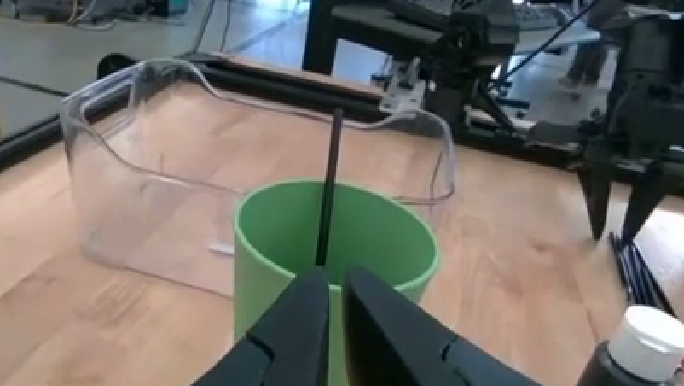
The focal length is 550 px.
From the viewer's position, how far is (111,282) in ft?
1.166

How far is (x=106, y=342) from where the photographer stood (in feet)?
1.016

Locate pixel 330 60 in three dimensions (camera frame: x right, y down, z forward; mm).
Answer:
(-29, -284, 1191)

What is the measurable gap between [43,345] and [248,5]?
4.831 m

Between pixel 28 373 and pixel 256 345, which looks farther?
pixel 28 373

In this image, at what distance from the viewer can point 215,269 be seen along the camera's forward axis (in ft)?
1.164

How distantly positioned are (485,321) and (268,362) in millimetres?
359

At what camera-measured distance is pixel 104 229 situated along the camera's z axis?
35.7 centimetres

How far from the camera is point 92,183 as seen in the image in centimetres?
33.8

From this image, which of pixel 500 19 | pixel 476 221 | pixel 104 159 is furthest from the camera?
pixel 500 19

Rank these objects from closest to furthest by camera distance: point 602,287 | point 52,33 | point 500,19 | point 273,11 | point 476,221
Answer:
1. point 602,287
2. point 476,221
3. point 500,19
4. point 52,33
5. point 273,11

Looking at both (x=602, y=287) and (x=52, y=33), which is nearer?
(x=602, y=287)

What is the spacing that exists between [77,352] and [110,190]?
0.330 feet

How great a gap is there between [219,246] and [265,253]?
0.102 m

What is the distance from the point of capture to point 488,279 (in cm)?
45.4

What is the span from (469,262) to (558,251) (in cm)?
9.7

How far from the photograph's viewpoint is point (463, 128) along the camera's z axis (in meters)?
0.717

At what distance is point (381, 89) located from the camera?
841 mm

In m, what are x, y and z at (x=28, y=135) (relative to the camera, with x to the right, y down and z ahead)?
(-0.293, -0.053, 0.485)

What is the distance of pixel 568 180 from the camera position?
678 mm

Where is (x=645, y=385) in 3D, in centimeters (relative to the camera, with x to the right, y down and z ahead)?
(13.1, 8.4, 25.6)

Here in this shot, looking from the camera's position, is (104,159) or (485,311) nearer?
(104,159)

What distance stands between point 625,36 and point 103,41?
3886 millimetres
